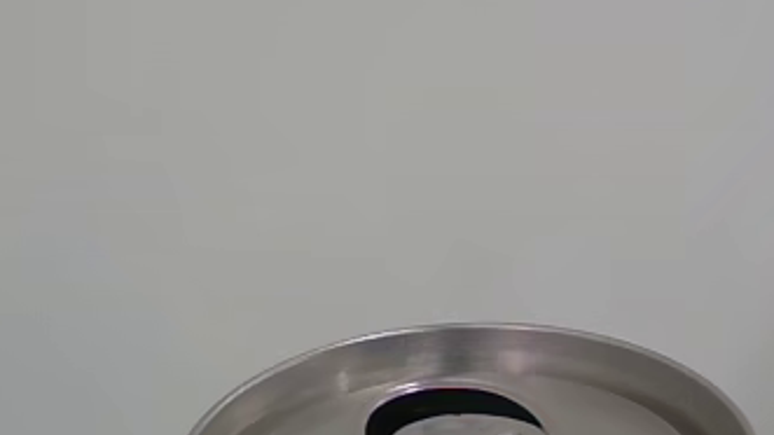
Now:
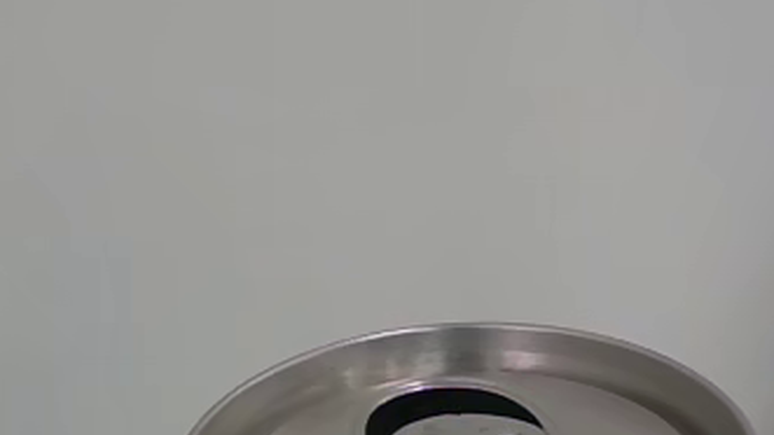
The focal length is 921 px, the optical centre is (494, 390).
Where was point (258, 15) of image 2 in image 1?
[317, 330]
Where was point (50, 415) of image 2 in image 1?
out of view
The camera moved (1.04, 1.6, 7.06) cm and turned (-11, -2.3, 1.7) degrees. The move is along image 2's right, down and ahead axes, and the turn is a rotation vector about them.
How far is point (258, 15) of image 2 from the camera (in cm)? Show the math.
Same point in image 1: (317, 330)
Lens distortion: small
With the camera's turn undone = (317, 330) rotated by (11, 2.3, -1.7) degrees = (346, 154)
Disparity in y = 154 - 15 = 139 px
Pixels from centre = 154 - 390 = -236 px
Depth = (focal length × move down - pixels from centre × move ahead) / disparity = (921 × 1.6 - (-236) × 7.06) / 139 = (1473.6 - (-1666.16)) / 139 = 3139.76 / 139 = 22.6 cm
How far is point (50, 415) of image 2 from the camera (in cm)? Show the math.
Same point in image 1: out of view, so can't triangulate
Depth ≈ 22.0 cm
